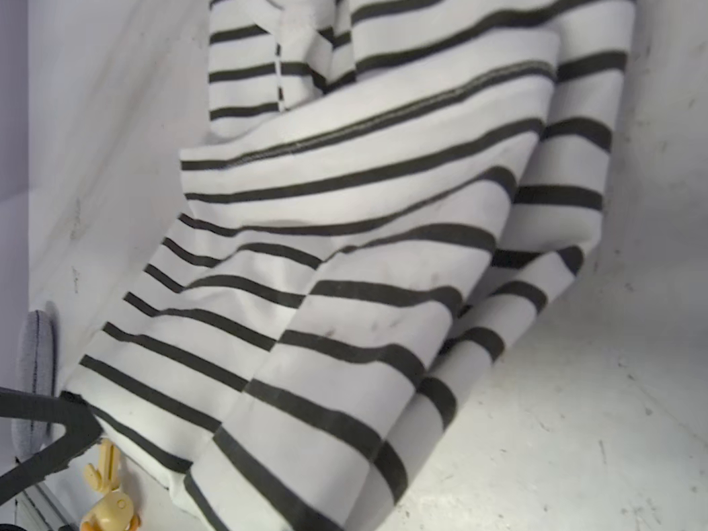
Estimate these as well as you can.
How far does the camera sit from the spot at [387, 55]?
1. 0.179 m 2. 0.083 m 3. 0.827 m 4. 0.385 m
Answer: 1
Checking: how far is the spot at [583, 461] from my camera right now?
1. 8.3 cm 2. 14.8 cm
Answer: 2
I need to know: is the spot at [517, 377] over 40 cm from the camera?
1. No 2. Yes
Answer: 1
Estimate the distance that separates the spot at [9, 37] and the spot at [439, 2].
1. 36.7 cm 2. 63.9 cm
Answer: 2
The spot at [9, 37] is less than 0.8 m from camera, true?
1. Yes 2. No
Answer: 1
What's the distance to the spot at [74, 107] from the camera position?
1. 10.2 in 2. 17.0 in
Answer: 2
